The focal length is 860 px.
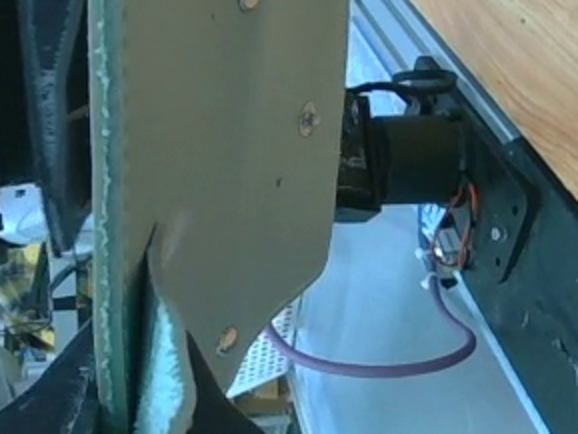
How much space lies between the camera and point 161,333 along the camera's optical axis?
11.2 centimetres

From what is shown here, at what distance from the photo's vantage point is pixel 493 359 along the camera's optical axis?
1.967 ft

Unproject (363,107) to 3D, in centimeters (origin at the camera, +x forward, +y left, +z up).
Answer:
(60.7, -4.8, 7.6)

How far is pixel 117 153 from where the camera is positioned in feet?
0.38

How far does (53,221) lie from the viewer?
0.598ft

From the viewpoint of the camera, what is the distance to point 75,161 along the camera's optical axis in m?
0.20

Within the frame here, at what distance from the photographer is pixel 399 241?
759 millimetres

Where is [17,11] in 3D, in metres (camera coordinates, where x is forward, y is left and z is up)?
(0.230, 0.075, 0.057)

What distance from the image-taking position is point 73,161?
196 mm

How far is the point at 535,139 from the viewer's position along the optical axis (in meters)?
0.54

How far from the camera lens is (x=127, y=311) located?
116 mm
